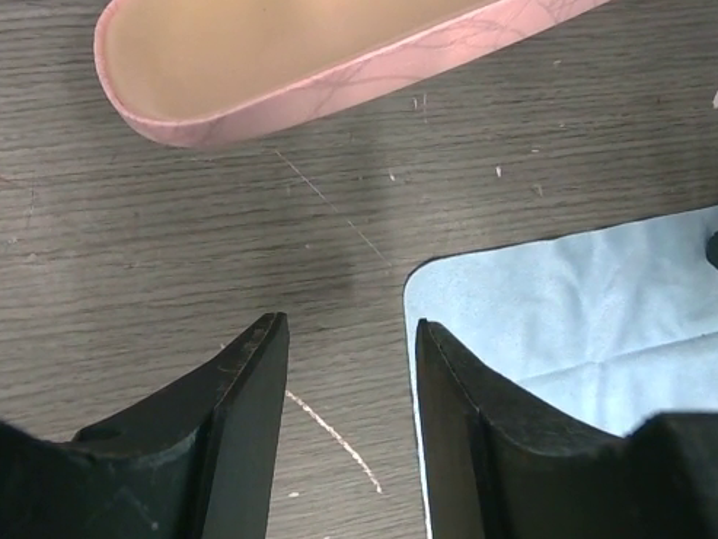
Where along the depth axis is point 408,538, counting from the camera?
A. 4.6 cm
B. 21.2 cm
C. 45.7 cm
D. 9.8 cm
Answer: B.
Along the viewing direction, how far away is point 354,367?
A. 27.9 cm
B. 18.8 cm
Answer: B.
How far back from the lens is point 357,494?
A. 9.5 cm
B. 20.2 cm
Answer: B.
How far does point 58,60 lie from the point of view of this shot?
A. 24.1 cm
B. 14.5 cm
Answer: B.
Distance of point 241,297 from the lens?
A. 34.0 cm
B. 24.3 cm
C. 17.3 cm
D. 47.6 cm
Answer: C.
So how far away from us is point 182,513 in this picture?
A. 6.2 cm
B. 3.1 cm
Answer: A.
